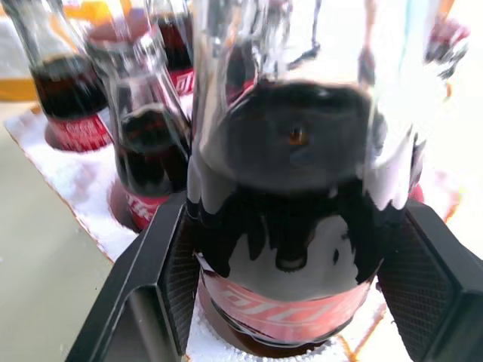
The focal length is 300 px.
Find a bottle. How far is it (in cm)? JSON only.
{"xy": [124, 47], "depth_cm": 10.3}
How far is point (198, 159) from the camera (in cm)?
6.5
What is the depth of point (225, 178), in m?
0.060
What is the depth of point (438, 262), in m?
0.061
